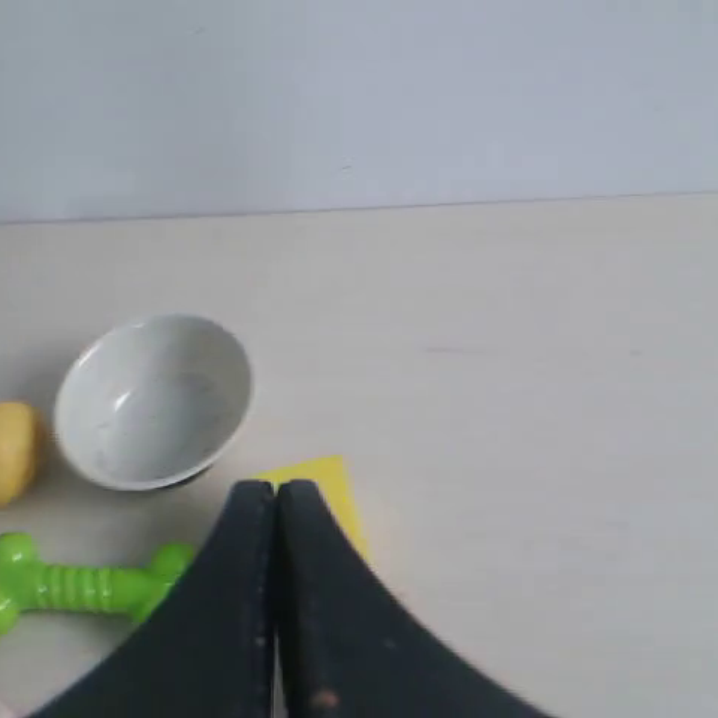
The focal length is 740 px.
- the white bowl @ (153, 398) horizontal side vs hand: Left
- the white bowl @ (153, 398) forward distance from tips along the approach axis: 0.366 m
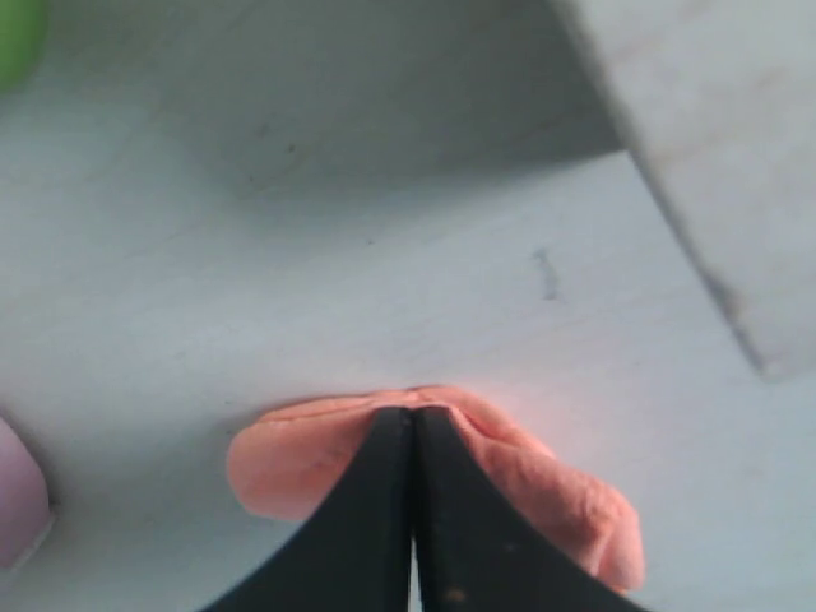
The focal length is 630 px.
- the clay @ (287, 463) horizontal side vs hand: Left
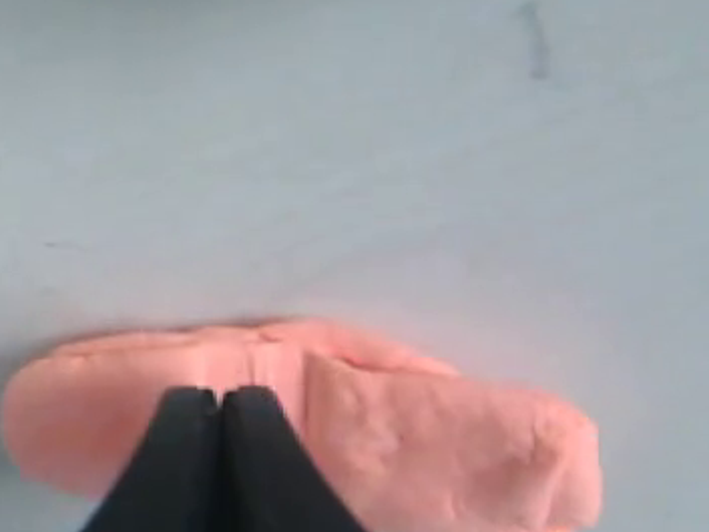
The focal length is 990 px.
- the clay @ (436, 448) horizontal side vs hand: Right
